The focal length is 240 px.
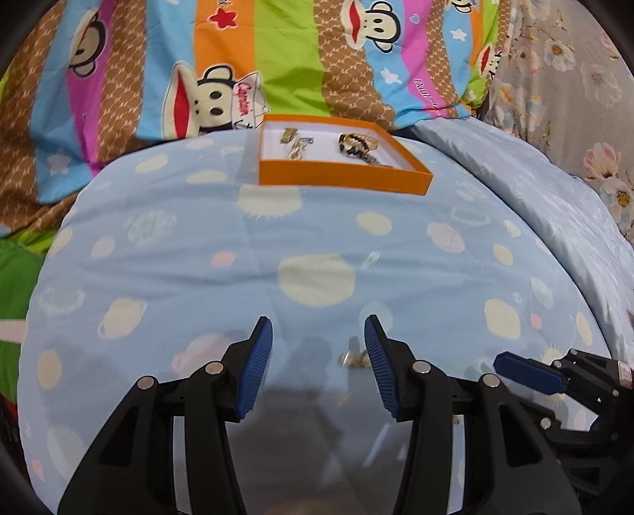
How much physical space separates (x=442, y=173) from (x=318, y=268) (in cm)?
30.8

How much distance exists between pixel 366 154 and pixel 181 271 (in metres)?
0.29

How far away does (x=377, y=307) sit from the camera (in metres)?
0.16

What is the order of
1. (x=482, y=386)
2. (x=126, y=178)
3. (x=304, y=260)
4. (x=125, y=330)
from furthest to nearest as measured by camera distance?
(x=126, y=178) → (x=304, y=260) → (x=125, y=330) → (x=482, y=386)

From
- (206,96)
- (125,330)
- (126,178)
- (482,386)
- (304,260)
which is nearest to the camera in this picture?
(482,386)

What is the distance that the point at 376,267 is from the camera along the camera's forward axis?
18.8cm

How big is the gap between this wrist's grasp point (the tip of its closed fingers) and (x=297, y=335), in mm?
21

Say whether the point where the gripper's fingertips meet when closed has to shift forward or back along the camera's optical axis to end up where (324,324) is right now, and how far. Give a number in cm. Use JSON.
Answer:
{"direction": "forward", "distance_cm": 2.0}

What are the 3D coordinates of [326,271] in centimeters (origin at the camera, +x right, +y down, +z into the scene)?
(0.7, 1.1, 17.9)

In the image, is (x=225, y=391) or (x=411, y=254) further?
(x=411, y=254)

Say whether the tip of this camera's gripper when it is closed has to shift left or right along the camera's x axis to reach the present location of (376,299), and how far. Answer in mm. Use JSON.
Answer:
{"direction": "right", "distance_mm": 43}

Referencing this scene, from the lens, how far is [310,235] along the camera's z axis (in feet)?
0.67

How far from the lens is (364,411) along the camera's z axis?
0.11m

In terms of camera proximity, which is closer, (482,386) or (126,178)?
(482,386)

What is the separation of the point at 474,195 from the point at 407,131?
0.26 m

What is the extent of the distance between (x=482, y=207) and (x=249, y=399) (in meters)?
0.37

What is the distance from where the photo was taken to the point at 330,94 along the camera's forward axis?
45.7 centimetres

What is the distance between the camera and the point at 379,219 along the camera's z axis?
231 mm

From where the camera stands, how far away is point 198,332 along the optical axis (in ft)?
0.44

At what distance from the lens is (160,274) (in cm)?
15.6

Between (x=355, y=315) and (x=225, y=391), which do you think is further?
(x=355, y=315)

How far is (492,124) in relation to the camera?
854 millimetres

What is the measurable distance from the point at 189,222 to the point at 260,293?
10.2cm

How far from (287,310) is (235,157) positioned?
0.23 metres

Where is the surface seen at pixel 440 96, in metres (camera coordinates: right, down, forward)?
(0.379, -0.490, 0.555)

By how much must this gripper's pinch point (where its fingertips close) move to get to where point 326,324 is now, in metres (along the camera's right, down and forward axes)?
(0.006, 0.007, 0.020)

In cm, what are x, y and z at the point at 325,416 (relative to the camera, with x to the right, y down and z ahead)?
(0.5, 8.5, 11.1)
